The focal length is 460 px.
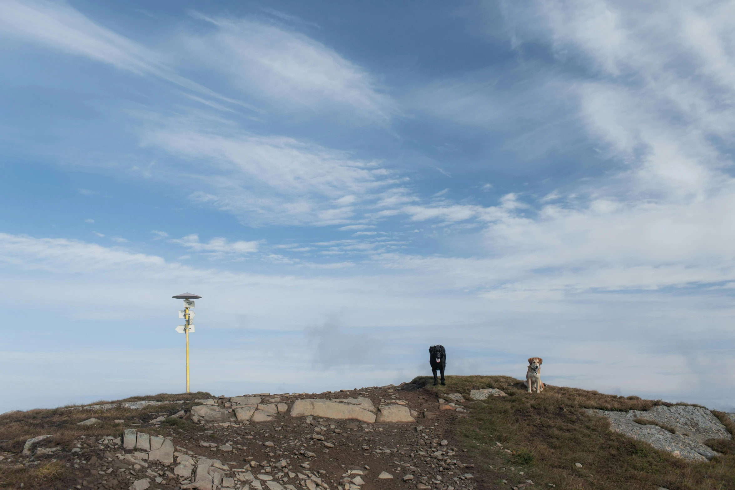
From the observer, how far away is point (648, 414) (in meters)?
21.9

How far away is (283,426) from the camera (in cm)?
1778

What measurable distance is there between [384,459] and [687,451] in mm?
13013

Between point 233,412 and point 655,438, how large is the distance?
17624mm

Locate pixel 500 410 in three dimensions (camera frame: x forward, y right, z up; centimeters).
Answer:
(2062, 596, -741)

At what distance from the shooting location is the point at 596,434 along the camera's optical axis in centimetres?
1900

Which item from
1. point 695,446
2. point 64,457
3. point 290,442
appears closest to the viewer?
point 64,457

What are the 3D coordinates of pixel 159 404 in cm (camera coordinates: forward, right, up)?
(2136, -966, -740)

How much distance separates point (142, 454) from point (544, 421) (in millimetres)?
15473

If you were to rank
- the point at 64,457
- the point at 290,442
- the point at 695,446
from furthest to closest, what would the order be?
the point at 695,446
the point at 290,442
the point at 64,457

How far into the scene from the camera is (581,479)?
1542 centimetres

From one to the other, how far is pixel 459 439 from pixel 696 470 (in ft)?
29.3

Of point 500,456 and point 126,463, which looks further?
point 500,456

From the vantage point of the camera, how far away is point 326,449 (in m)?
16.2

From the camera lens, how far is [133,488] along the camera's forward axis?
12.0 m

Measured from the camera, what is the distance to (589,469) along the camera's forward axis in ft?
53.8

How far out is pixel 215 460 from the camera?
1417cm

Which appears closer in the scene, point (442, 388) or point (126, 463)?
point (126, 463)

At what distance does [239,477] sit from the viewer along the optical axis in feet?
44.5

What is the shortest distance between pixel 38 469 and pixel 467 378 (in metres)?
19.5

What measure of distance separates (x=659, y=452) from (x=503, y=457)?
6.64 m

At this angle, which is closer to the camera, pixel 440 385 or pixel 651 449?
pixel 651 449

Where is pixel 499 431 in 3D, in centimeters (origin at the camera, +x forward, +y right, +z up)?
(1850, 531, -752)
